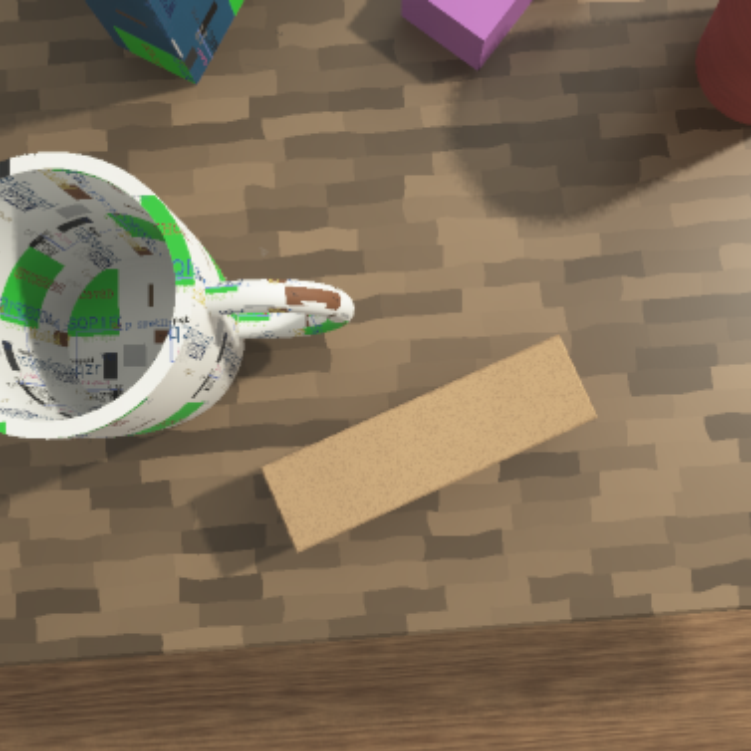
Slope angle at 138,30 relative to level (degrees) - 90°
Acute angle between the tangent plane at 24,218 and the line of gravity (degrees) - 1°
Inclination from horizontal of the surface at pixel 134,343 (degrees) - 0°
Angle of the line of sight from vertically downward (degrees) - 5°
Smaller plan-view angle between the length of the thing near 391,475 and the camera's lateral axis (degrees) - 24°
